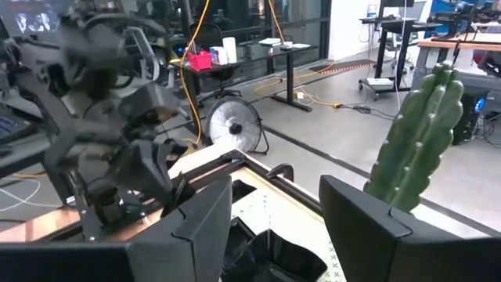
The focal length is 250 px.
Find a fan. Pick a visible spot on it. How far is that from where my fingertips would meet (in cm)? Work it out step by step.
Where the fingertips would meet: pixel (279, 184), depth ≈ 10.9 cm
Fan: pixel (233, 128), depth ≈ 216.2 cm
Ahead = object depth - fingertip depth = 216.2 - 10.9 = 205.3 cm
Right of the fingertips ≈ -19.3 cm
Down from the fingertips ≈ -12.3 cm
Straight-line distance = sqrt(ahead^2 + right^2 + down^2) = sqrt(205.3^2 + (-19.3)^2 + (-12.3)^2) = 206.6 cm
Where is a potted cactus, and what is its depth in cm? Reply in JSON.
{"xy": [418, 140], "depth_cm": 26.5}
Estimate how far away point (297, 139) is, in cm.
261.0
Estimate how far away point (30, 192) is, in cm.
207.7
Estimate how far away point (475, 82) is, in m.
2.269
